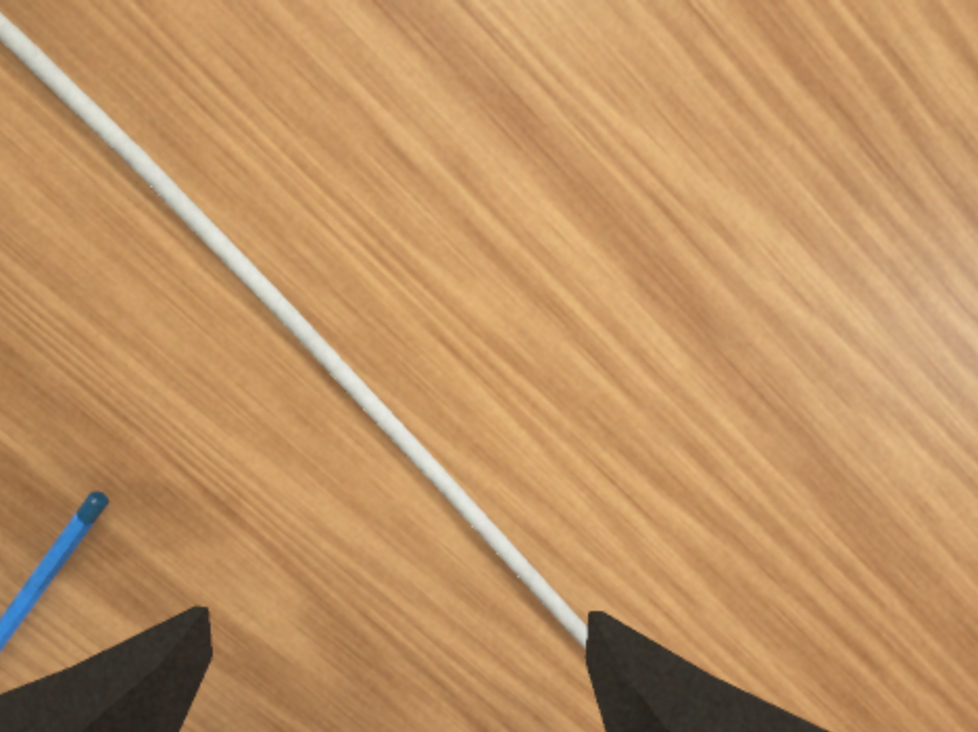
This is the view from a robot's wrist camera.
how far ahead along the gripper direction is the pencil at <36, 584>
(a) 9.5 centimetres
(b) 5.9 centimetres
(b) 5.9 centimetres
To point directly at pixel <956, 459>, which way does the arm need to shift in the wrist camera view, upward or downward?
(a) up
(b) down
(a) up
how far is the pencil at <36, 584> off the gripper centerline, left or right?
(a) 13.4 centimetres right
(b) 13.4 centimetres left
(b) 13.4 centimetres left
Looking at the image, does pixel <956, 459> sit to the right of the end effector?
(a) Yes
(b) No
(a) Yes
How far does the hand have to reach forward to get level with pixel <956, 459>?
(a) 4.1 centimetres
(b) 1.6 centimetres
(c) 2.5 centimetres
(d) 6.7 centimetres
(d) 6.7 centimetres
